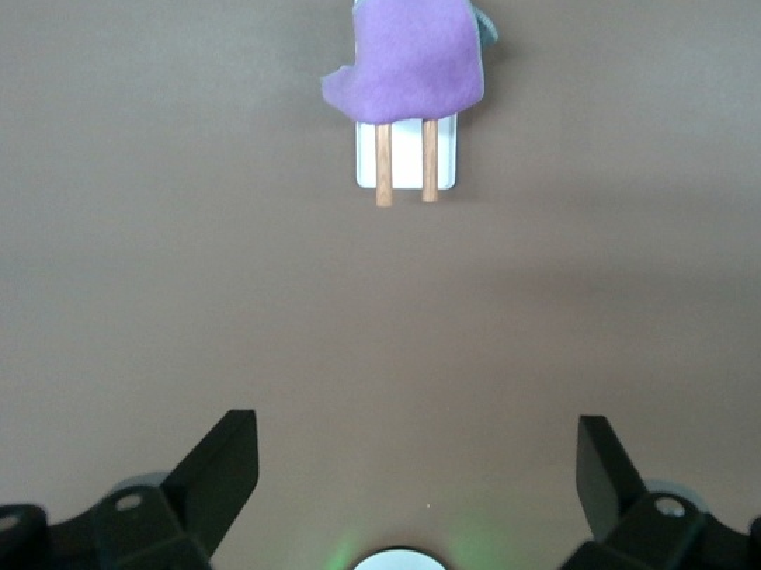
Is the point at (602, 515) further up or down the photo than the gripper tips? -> The point at (602, 515) is further down in the photo.
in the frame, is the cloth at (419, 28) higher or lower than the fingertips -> The cloth at (419, 28) is higher in the frame.
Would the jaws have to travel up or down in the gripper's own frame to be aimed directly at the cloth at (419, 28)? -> For pointing at the cloth at (419, 28), the required vertical shift in the gripper frame is up.
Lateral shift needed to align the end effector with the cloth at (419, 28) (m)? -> For the cloth at (419, 28): 0.018 meters to the left.
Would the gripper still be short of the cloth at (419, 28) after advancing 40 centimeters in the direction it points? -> no
